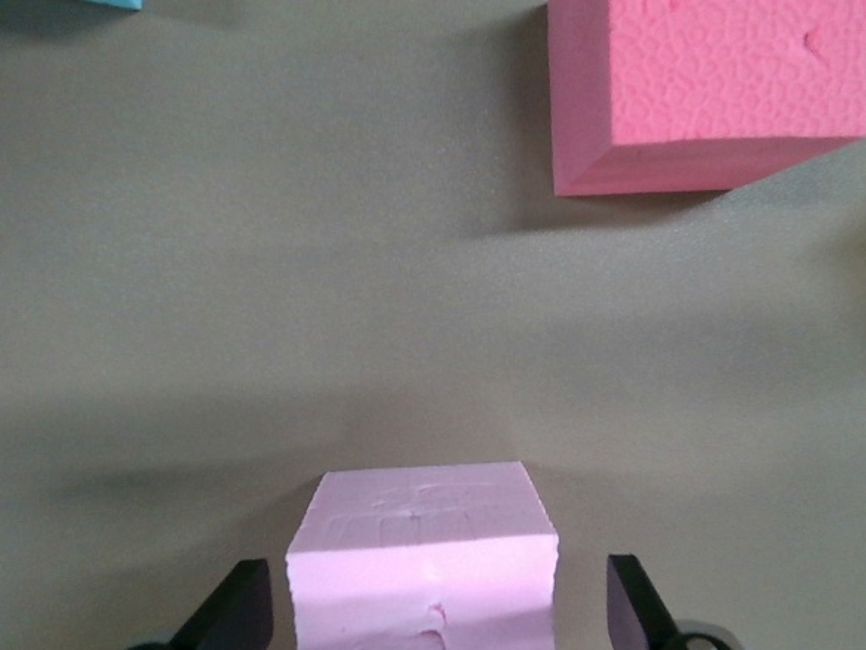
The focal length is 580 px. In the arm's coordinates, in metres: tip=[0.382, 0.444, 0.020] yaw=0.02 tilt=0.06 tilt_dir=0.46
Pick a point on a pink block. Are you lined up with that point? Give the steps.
Pink block: pixel (420, 567)
Where the gripper would land: (440, 567)
Offset right in the picture ≈ -0.004 m
Offset up in the picture ≈ 0.018 m
Picture right, in the arm's axes = (cos(yaw), sin(yaw)) = (cos(0.02), sin(0.02)) = (1.000, 0.020)
Picture up, in the arm's axes = (-sin(yaw), cos(yaw)) = (-0.020, 1.000)
Move = offset right × picture right + offset up × picture up = -0.004 × (1.000, 0.020) + 0.018 × (-0.020, 1.000) = (-0.004, 0.018) m
Goal = tip + move = (0.382, 0.444) + (-0.004, 0.018) = (0.378, 0.462) m
Length of the move = √((-0.004)² + 0.018²) = 0.018 m
Lined up (within 0.02 m)? 0.018 < 0.02, so yes
